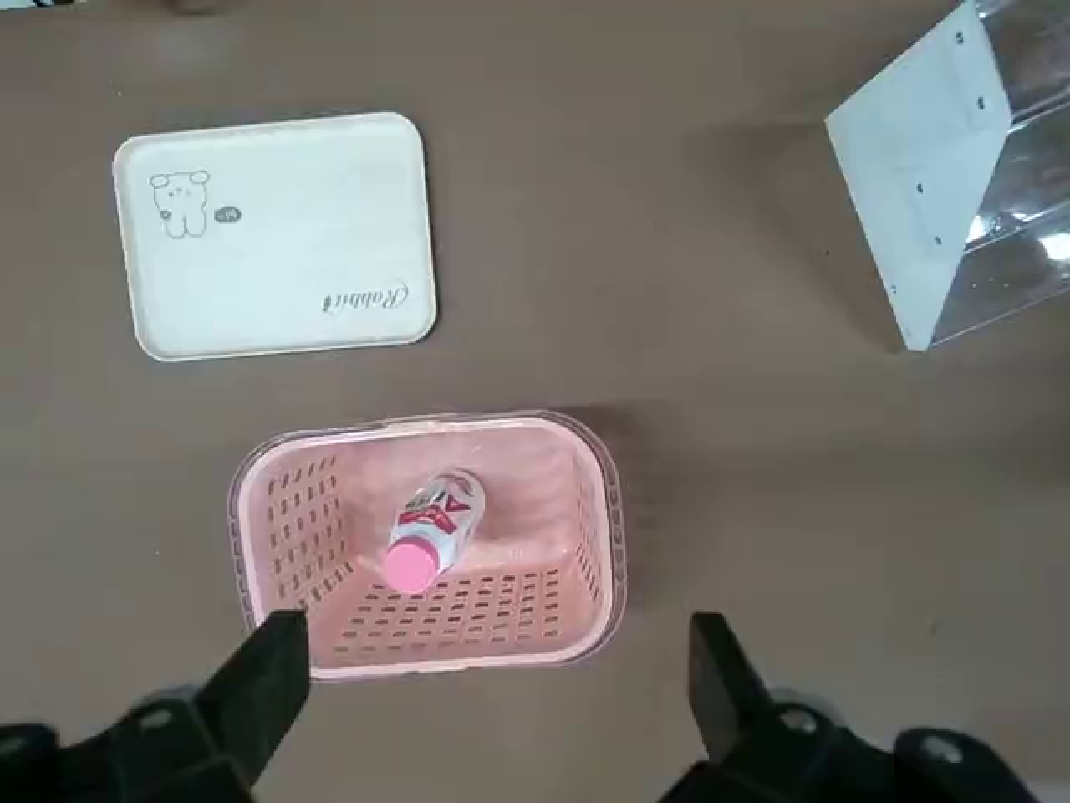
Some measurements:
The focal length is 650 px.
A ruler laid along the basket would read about 299 mm.
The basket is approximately 202 mm in width.
